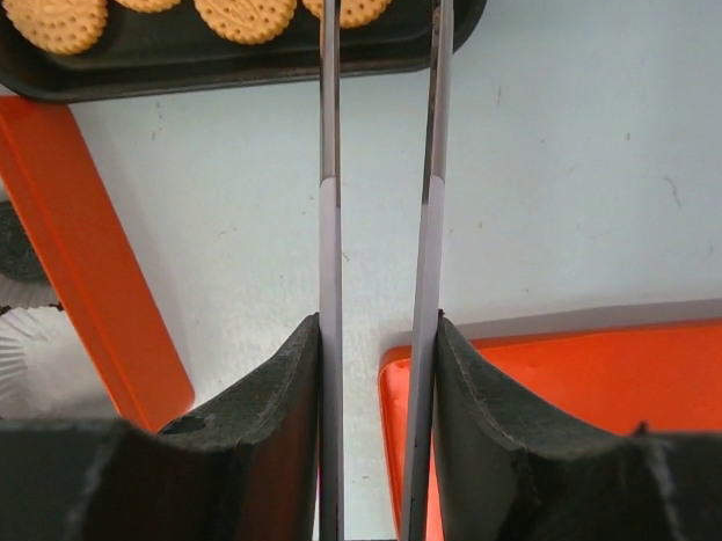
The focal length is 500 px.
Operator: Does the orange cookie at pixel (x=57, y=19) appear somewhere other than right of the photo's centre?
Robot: Yes
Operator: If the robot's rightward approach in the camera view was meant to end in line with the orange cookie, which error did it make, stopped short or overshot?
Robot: Overshot
